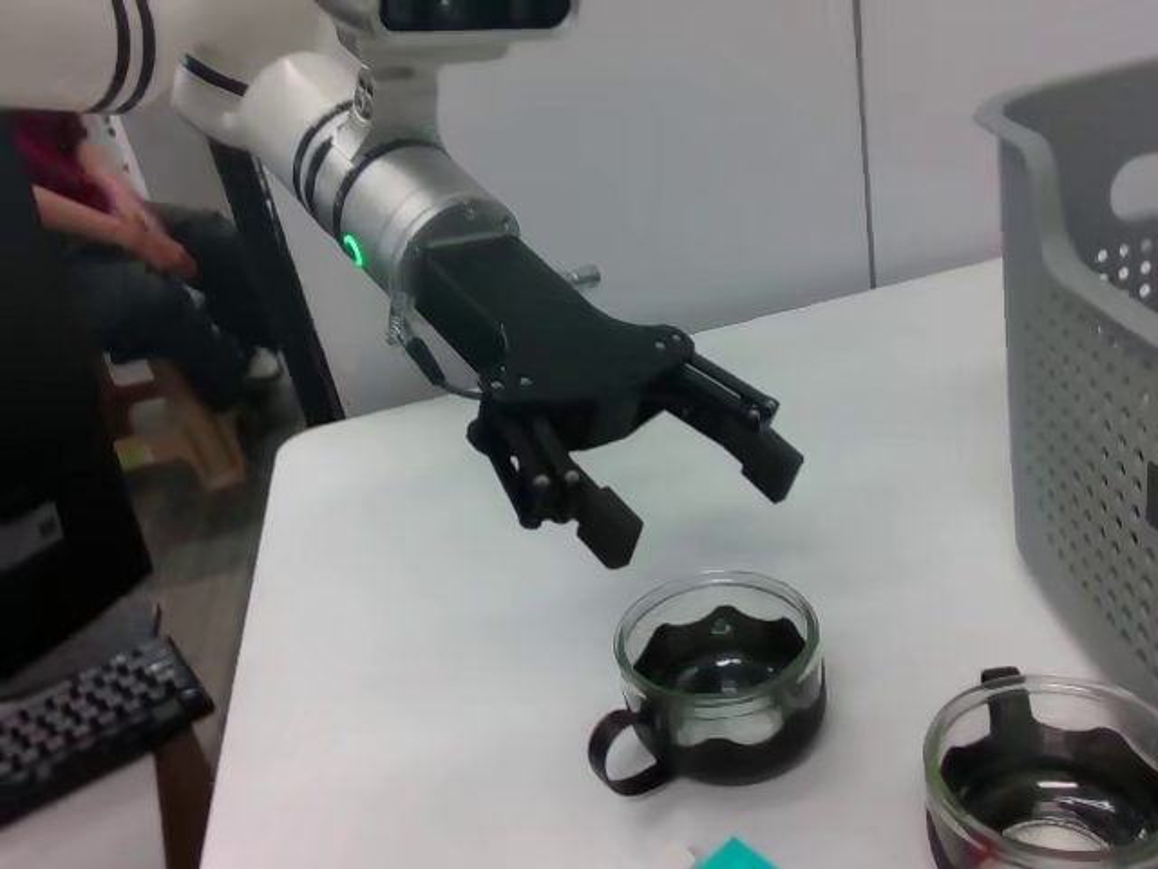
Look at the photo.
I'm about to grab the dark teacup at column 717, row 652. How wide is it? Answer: ~2.7 in
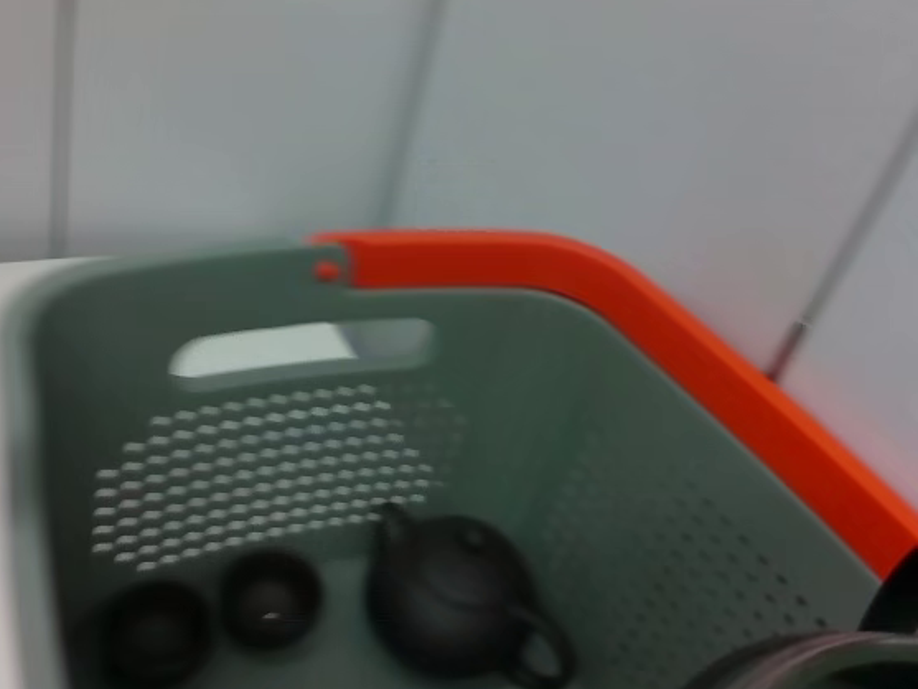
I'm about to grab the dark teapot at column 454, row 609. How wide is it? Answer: ~3.2 in
